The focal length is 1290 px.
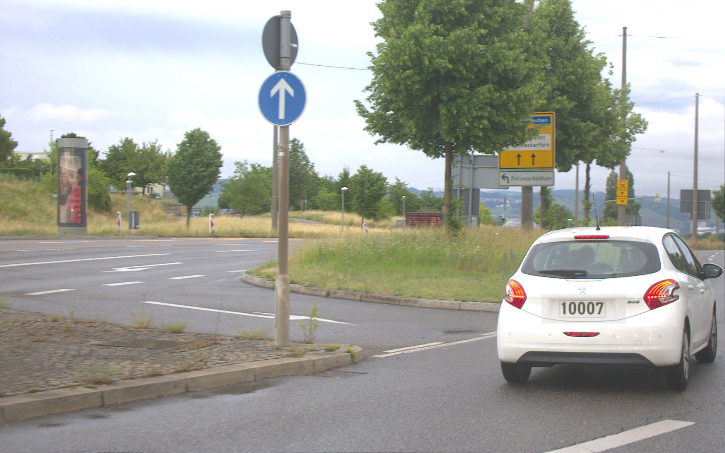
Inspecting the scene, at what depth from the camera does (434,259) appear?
102ft

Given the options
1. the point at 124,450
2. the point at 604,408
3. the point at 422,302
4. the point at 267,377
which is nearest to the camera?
the point at 124,450

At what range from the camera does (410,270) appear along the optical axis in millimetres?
28790

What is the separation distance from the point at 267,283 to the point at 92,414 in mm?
16956

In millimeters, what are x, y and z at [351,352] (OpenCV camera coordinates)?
(-90, 1407, 14017)

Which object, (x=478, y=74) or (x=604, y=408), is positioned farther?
(x=478, y=74)

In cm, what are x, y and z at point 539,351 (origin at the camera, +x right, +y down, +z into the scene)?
(152, 109, 1092)

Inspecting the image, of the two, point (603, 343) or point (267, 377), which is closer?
point (603, 343)

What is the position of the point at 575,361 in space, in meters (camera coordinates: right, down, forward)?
(1.80, 1.16, 10.81)

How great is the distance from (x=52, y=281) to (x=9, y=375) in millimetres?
14902

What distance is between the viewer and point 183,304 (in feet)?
70.6

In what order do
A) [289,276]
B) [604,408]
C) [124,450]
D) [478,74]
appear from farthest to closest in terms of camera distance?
[478,74] > [289,276] > [604,408] > [124,450]

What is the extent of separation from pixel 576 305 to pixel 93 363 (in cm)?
443

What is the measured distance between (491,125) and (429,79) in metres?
2.05

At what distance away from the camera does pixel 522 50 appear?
34995 mm

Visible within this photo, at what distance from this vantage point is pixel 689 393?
10.9 m

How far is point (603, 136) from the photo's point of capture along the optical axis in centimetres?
4824

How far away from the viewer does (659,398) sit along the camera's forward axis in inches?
444

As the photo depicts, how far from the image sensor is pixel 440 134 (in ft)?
116

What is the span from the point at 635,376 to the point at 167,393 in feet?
13.4

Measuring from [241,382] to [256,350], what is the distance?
1907 millimetres

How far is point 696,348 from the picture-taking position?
1133cm

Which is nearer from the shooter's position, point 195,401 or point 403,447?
point 403,447
